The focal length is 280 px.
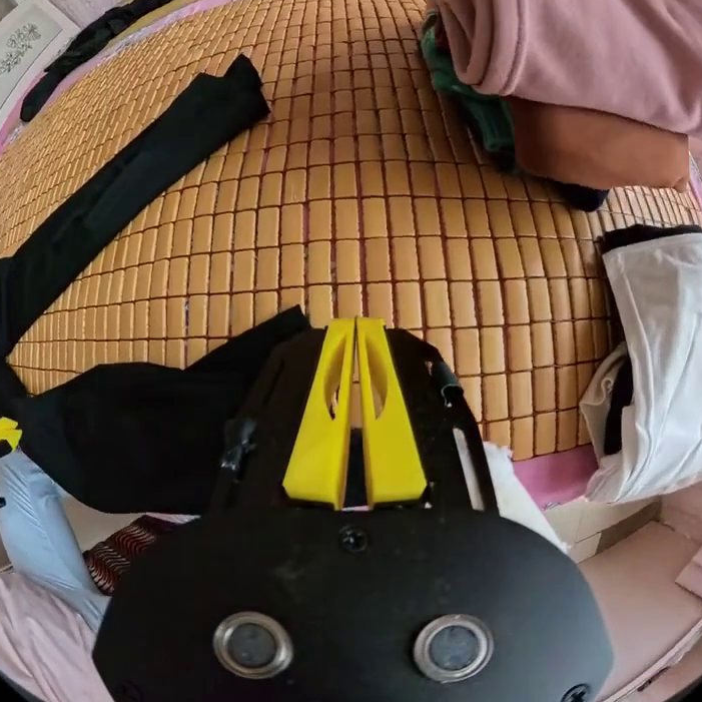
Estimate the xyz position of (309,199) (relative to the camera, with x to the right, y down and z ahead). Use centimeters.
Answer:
(-3.3, -11.9, 20.0)

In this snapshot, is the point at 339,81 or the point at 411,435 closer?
the point at 411,435

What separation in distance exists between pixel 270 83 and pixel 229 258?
21.3 centimetres

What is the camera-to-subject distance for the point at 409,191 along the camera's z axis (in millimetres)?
194

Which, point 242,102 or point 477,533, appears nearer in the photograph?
point 477,533

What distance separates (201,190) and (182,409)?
0.192 meters

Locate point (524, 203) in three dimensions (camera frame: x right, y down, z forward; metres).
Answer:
(0.146, -0.120, 0.186)

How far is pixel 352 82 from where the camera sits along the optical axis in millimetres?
202

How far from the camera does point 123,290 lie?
0.700 ft

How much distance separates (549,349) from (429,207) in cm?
14.6

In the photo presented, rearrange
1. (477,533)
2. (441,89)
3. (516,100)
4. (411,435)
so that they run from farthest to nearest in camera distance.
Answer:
(441,89), (516,100), (411,435), (477,533)

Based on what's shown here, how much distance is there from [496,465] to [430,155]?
0.234m

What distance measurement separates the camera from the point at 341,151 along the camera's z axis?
0.654ft

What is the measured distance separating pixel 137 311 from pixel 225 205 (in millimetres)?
125

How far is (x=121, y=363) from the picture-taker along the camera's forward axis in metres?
0.211

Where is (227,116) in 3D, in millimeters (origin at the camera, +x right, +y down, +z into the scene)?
(-123, -223, 197)

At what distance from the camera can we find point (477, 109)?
16.8cm

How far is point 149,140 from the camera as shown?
209 millimetres

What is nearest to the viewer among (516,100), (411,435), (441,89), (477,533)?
(477,533)

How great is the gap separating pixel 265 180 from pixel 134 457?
28.0cm

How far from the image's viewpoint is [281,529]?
0.049 m

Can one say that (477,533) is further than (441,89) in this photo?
No

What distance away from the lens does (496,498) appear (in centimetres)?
5.8
